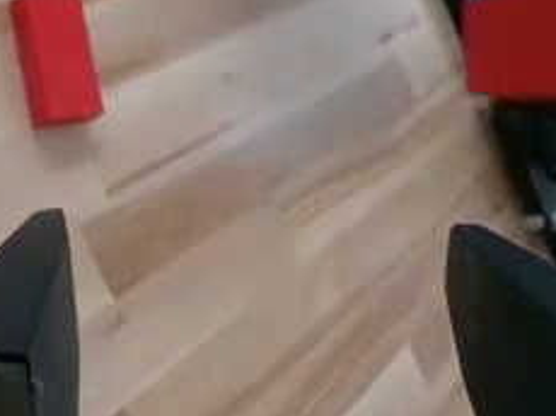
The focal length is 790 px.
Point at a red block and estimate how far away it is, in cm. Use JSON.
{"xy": [66, 100], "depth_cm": 35.4}
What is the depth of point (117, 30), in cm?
39.7
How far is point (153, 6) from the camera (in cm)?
41.6
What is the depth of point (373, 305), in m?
0.480
